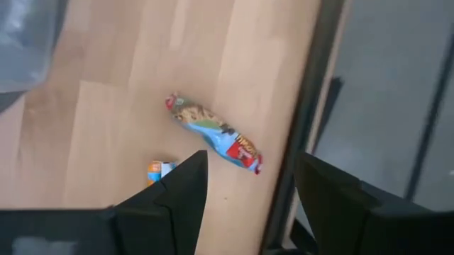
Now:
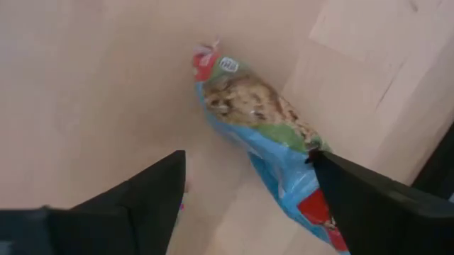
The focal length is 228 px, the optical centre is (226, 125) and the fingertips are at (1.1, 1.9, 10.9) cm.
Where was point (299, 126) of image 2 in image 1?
[214, 119]
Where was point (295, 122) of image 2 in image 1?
[212, 118]
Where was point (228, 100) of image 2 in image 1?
[181, 115]
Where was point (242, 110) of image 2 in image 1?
[187, 117]
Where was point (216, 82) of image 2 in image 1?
[175, 109]
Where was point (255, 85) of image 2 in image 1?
[190, 107]
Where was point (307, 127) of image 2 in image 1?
[218, 119]
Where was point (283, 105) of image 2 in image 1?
[205, 112]
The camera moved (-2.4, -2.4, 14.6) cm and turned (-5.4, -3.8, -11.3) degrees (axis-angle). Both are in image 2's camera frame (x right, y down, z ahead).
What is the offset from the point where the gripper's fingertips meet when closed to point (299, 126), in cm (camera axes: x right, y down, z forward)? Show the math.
In image 1: (214, 119)
Lens distortion: small
Without the rotation = (214, 119) rotated by (5.4, 3.8, 11.3) degrees = (233, 97)
Parallax in x = 233 - 299 = -66 px
Pixels from centre = 233 - 226 = 7 px
Depth = (focal length * move right - pixels from centre * move ahead) / parallax = (228 * (-2.4) - 7 * 14.6) / (-66) = (-547.2 - 102.2) / (-66) = -649.4 / (-66) = 9.8 cm
Right of the camera = (x - centre x) * depth / focal length = (299 - 226) * 9.8 / 228 = 3.1 cm
Down from the camera = (y - centre y) * depth / focal length = (126 - 125) * 9.8 / 228 = 0.0 cm
Offset = (right, down, depth) - fingertips = (3.1, 0.0, 9.8) - (1.1, 1.9, 10.9) = (2.0, -1.9, -1.1) cm
Between the fingers? no
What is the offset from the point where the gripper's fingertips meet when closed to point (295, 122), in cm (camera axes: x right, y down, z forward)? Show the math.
In image 1: (212, 118)
Lens distortion: small
Without the rotation = (212, 118) rotated by (5.4, 3.8, 11.3) degrees = (231, 95)
Parallax in x = 231 - 295 = -64 px
Pixels from centre = 231 - 226 = 5 px
Depth = (focal length * move right - pixels from centre * move ahead) / parallax = (228 * (-2.4) - 5 * 14.6) / (-64) = (-547.2 - 73) / (-64) = -620.2 / (-64) = 9.7 cm
Right of the camera = (x - centre x) * depth / focal length = (295 - 226) * 9.7 / 228 = 2.9 cm
Down from the camera = (y - centre y) * depth / focal length = (122 - 125) * 9.7 / 228 = -0.1 cm
Offset = (right, down, depth) - fingertips = (2.9, -0.1, 9.7) - (1.1, 1.9, 10.9) = (1.8, -2.0, -1.2) cm
Between the fingers? no
